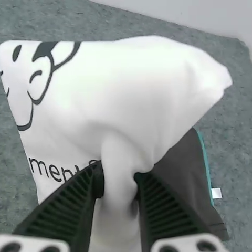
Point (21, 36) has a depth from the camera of 35.1 cm.
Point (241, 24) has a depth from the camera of 53.7 cm.
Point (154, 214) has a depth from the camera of 9.0 cm.
